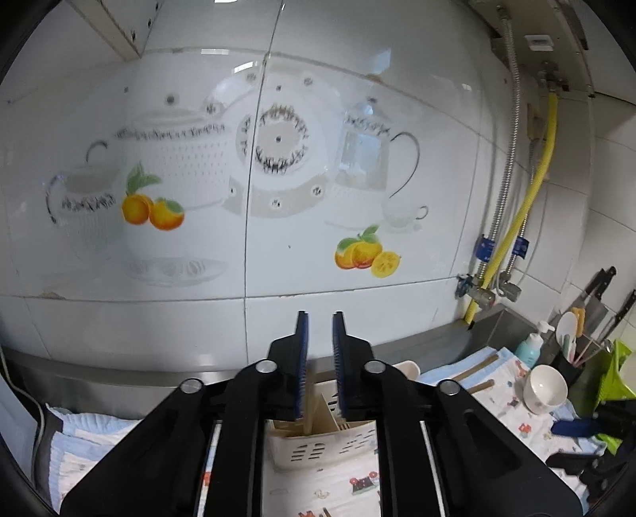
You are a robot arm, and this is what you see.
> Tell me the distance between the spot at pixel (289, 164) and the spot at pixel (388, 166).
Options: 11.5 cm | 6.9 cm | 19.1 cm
11.5 cm
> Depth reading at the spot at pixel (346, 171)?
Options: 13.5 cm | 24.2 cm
24.2 cm
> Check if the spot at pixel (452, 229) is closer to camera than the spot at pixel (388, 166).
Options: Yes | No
No
